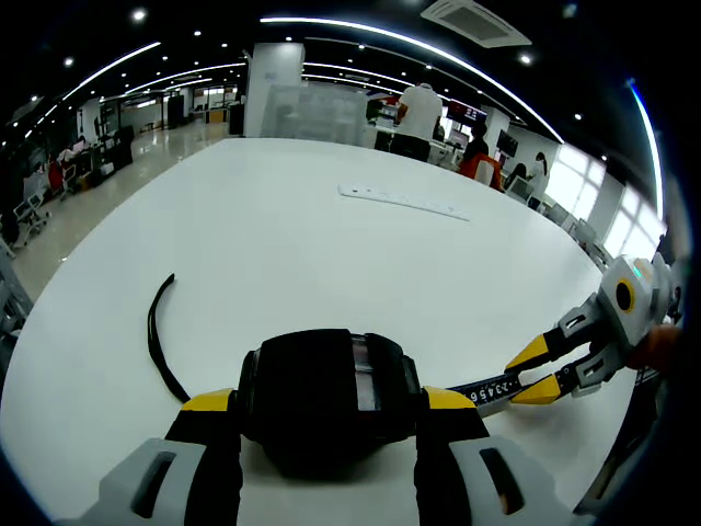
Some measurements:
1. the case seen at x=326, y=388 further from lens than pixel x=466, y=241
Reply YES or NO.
NO
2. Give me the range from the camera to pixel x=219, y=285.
0.200 meters
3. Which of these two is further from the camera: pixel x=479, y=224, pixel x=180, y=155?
pixel x=180, y=155
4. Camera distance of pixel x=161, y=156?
2.797 meters
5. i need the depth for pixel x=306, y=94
0.808 meters
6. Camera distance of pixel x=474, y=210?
0.528 meters
